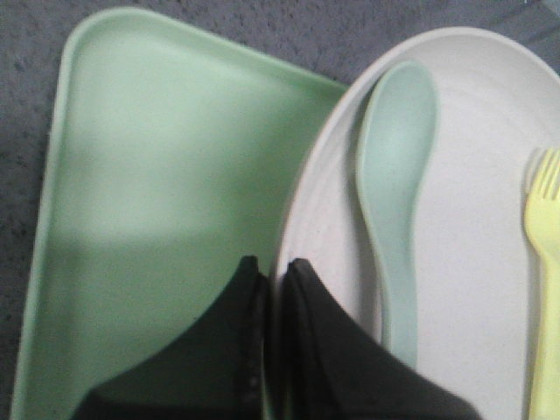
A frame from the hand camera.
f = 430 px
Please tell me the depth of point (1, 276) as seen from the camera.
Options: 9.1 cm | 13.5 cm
13.5 cm
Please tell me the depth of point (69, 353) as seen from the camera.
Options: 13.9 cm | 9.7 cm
13.9 cm
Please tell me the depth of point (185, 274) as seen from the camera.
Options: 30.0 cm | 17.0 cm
17.0 cm
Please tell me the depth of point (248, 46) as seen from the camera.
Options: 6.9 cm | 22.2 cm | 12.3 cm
22.2 cm
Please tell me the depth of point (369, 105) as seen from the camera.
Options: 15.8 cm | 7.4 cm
15.8 cm
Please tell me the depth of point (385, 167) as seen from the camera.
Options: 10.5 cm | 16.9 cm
16.9 cm
